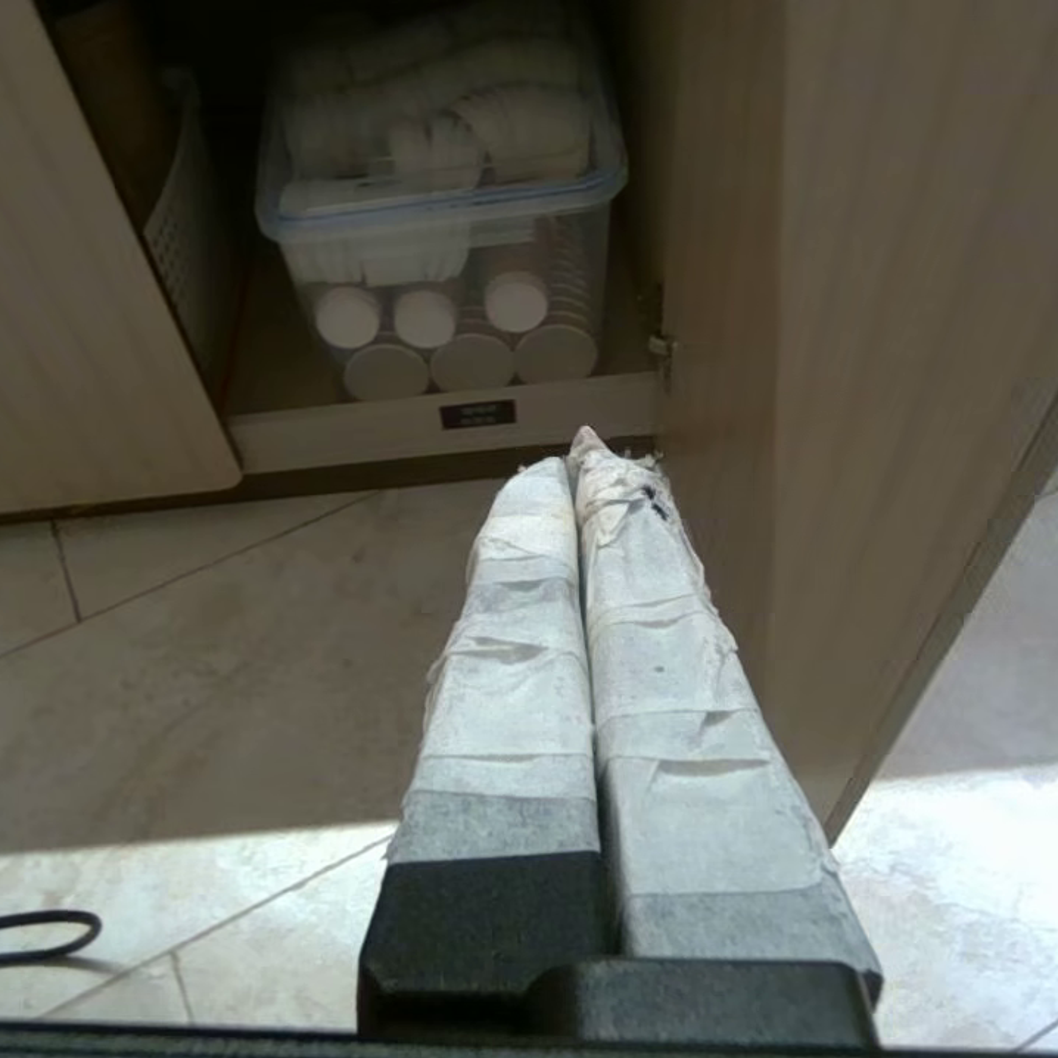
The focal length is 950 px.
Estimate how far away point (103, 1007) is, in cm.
68.0
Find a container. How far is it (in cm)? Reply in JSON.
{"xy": [442, 167], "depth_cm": 80.9}
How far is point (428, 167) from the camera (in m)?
0.808
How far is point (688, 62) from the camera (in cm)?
61.1
